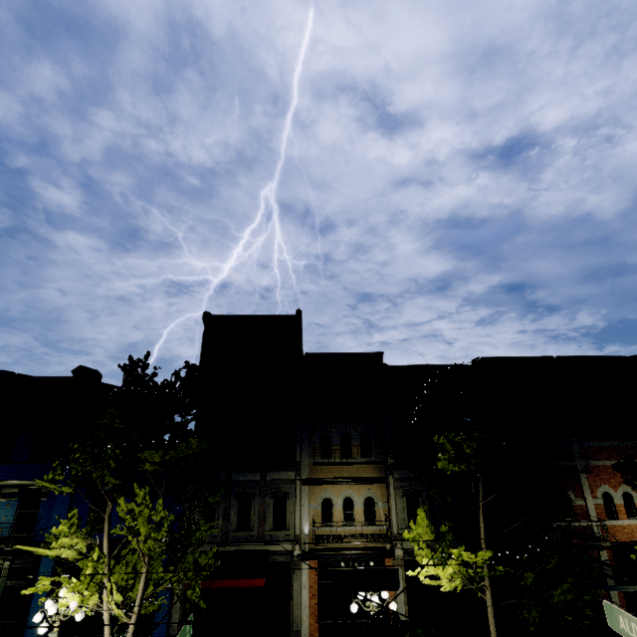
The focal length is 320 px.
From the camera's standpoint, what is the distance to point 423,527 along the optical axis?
1180cm

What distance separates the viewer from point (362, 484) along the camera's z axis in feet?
49.5

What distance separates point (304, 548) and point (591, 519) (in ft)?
43.4

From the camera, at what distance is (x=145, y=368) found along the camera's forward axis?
40.1 ft

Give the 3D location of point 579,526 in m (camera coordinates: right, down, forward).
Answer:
(11.01, 8.75, 13.42)

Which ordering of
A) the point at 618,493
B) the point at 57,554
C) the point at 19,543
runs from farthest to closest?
the point at 618,493, the point at 19,543, the point at 57,554

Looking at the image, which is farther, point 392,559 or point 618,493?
point 618,493

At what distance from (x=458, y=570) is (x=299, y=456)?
7611 mm

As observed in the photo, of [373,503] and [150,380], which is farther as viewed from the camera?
[373,503]

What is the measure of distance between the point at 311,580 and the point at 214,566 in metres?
4.38

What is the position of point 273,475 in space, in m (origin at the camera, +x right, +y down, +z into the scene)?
(-2.13, 7.37, 14.97)

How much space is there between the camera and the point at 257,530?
46.4 ft

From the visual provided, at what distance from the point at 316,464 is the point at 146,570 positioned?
6.96m

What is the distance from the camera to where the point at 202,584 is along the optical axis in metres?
12.1

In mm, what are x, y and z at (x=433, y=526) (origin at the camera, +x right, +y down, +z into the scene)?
(4365, 7880, 12094)

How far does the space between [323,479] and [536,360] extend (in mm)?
12884

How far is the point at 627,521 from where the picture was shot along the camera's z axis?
1470 centimetres

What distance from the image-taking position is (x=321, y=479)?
14.9 m

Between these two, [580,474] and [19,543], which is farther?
[580,474]

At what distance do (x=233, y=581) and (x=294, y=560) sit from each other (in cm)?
271

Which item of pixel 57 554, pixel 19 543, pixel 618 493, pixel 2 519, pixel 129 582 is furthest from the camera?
pixel 618 493

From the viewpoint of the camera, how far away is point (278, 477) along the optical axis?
14953 mm

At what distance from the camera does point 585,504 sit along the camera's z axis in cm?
1491
